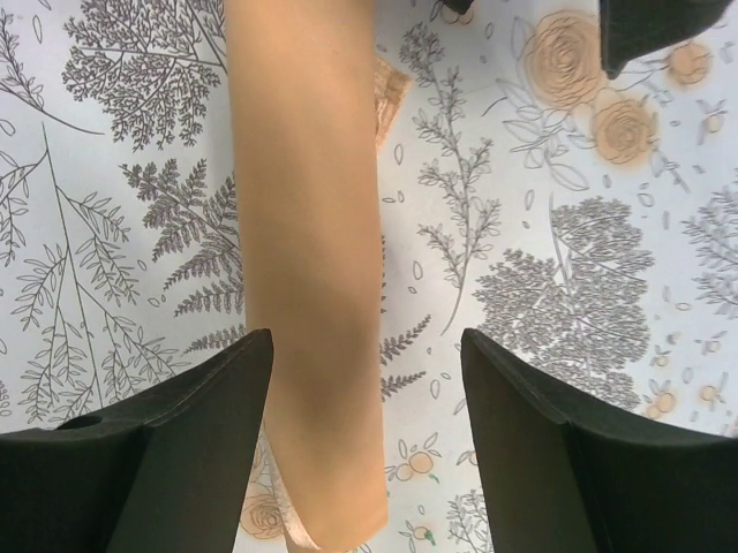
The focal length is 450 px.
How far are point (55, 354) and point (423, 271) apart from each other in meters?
0.167

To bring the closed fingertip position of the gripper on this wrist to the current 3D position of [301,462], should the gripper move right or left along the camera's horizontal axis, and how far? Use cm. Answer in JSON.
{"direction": "left", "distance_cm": 2.5}

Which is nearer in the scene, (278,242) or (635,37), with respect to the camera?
(635,37)

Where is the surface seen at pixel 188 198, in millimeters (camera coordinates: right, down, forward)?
(-75, -35, 188)

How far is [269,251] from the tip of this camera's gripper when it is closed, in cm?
4.8

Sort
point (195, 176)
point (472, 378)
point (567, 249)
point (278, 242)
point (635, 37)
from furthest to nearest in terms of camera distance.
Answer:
point (567, 249) → point (195, 176) → point (278, 242) → point (472, 378) → point (635, 37)

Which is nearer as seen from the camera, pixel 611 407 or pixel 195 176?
pixel 611 407

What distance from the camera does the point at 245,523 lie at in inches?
8.94

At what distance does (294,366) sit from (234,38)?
117 millimetres

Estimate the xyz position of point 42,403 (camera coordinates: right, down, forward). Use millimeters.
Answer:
(-147, 55, 202)

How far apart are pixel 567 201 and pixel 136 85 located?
0.617 ft

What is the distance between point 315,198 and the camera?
0.159 m

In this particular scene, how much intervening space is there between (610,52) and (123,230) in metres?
0.186

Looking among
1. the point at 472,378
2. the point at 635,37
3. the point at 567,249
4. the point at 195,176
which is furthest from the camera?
the point at 567,249

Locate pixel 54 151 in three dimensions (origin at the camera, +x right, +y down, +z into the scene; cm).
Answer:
(-12.5, -5.2, 17.8)

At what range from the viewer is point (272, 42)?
0.488ft

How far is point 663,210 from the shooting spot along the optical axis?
0.690 feet

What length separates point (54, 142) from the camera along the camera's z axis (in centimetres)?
17.8

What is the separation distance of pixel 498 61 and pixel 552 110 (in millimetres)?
32

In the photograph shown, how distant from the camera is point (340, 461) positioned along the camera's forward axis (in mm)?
179

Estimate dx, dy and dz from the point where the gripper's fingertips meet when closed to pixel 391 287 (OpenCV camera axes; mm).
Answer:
(11, -17, 56)

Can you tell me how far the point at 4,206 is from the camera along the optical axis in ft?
0.594

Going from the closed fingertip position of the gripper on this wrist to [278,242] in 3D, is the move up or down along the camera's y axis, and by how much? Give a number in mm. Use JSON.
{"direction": "up", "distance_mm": 33}

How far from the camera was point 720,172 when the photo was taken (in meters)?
0.209

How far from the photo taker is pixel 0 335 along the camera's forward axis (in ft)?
0.633

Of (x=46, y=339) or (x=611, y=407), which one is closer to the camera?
(x=611, y=407)

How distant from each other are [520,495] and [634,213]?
168 millimetres
